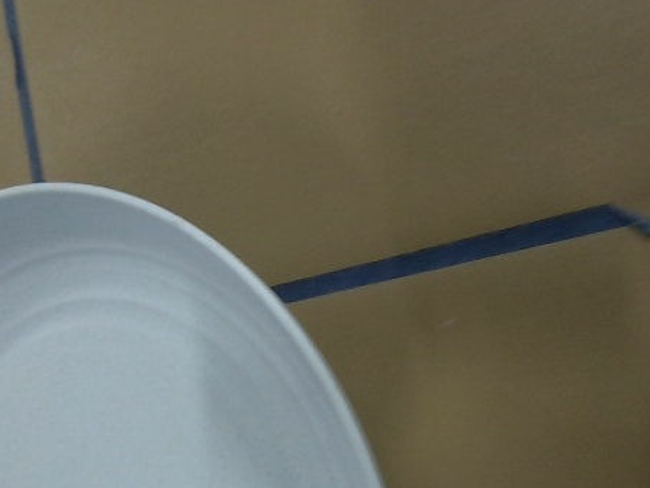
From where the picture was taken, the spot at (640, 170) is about 25 cm away.
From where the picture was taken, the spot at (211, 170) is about 34 cm away.
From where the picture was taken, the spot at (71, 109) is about 39 cm away.
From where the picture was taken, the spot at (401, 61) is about 29 cm away.
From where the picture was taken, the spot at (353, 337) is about 30 cm away.
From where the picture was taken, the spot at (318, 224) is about 31 cm away.
